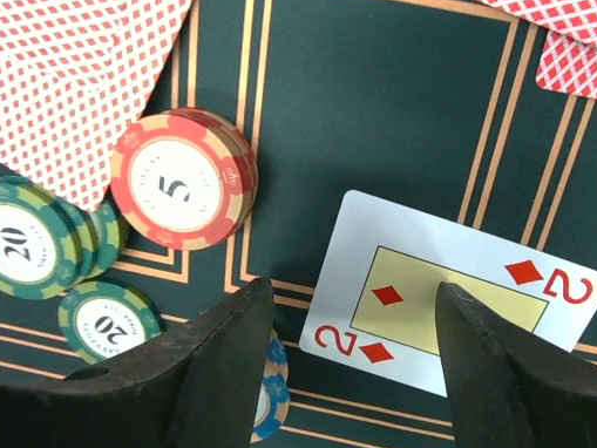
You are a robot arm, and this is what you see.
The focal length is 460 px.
(1) If the image were flipped left-to-right, on which side of the playing card at pixel (391, 253) would the red-backed card at pixel (86, 22) be, right or left?
Solution: right
(2) Using top-left origin pixel coordinates, which of the playing card at pixel (391, 253) or the red-backed card at pixel (86, 22) has the minimum vertical coordinate?
Solution: the red-backed card
(3) Which way should the camera pan to push the playing card at pixel (391, 253) out of the frame as quickly as possible: left or right?
Solution: left
